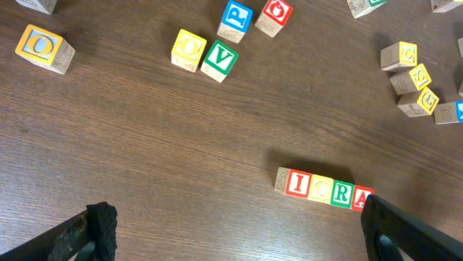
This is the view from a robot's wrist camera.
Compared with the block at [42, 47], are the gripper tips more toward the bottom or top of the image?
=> bottom
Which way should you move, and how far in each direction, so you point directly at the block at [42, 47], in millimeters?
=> left by 175 / up by 47
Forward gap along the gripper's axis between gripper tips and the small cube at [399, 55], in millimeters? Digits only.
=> 264
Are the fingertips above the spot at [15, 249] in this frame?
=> yes
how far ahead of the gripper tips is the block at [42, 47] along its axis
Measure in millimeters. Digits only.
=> 157
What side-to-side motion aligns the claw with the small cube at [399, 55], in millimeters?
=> right by 232
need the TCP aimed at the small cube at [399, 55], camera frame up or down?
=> up
